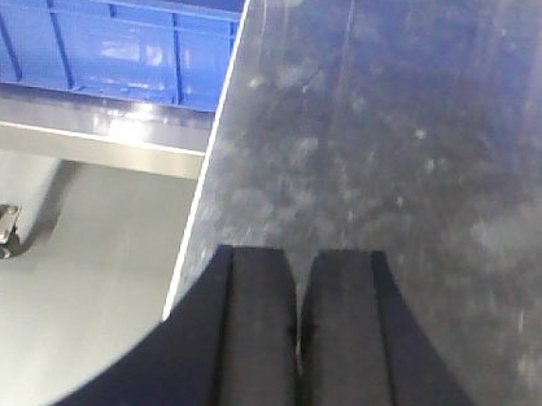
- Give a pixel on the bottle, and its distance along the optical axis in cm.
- I can't find the bottle in this picture.
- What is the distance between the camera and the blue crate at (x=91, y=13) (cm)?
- Approx. 65 cm.
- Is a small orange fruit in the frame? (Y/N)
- N.
